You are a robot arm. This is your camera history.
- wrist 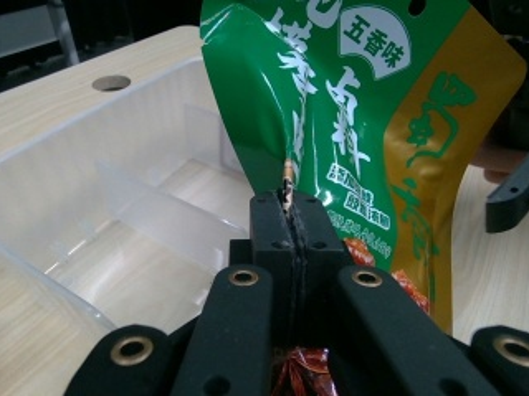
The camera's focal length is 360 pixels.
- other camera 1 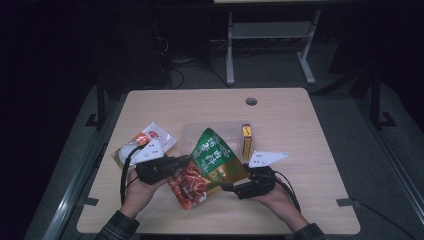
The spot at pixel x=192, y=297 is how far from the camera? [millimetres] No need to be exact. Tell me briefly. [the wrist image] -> Somewhere near 244 millimeters.
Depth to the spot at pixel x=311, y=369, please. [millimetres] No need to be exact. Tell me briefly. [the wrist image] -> Close to 84 millimeters.
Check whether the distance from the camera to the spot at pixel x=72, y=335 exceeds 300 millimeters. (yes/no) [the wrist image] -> No
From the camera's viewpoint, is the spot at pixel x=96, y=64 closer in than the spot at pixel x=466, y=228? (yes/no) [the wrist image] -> No
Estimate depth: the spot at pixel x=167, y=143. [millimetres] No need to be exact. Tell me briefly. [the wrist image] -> Looks like 320 millimeters.
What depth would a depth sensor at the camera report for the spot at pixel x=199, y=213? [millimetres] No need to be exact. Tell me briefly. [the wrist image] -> It's roughly 218 millimeters from the lens.
